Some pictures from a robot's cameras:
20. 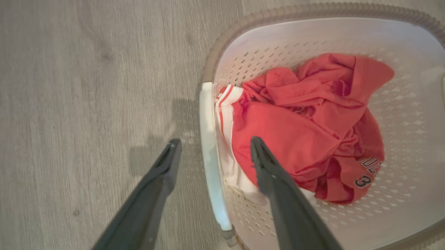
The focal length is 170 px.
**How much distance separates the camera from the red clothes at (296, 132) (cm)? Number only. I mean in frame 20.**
23.7

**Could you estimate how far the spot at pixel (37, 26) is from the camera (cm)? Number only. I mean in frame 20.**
28.6

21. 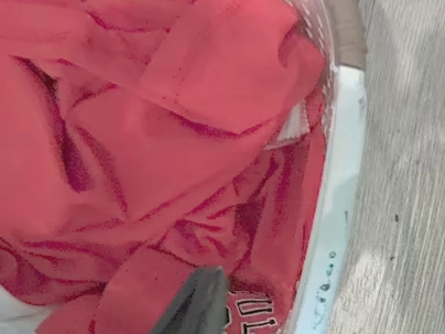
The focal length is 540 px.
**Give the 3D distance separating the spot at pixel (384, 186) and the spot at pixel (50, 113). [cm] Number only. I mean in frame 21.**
19.9

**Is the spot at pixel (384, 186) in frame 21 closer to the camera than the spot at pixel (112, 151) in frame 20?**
no

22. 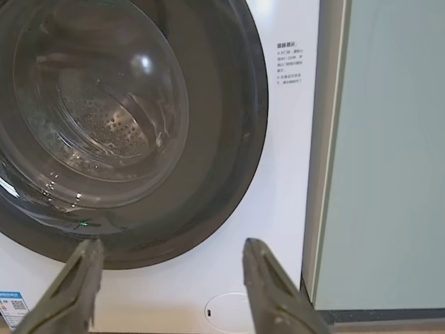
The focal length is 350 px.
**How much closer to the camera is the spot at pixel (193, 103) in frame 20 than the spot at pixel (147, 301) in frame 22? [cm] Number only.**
32.9

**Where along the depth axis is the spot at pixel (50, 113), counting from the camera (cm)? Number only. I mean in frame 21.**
31.2

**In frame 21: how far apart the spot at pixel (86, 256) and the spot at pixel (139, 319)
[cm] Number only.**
5.0

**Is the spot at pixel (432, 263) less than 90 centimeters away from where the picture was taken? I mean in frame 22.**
yes

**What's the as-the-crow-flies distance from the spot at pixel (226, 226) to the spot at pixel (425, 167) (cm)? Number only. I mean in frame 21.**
13.2

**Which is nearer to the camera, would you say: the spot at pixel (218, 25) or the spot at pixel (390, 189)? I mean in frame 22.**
spot at pixel (218, 25)

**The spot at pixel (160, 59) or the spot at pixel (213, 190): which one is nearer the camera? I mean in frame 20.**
spot at pixel (213, 190)

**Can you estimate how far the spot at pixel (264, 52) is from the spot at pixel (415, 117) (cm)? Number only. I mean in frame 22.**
23.9

